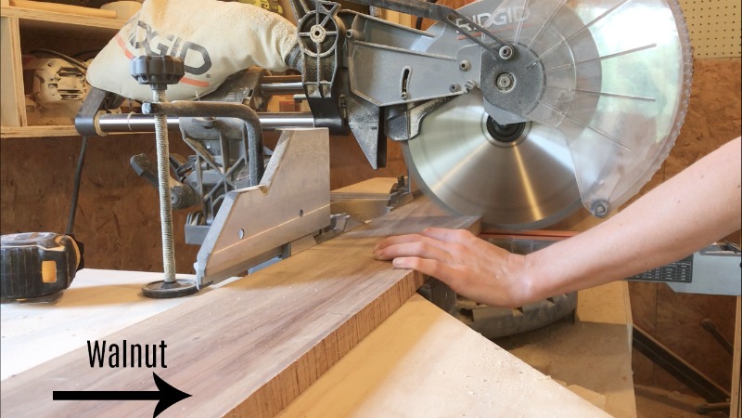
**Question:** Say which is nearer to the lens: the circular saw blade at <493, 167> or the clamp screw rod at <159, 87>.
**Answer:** the clamp screw rod

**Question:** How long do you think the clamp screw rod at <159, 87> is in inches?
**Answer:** roughly 8.5 inches

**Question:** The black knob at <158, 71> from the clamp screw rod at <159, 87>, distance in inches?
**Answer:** roughly 0.6 inches

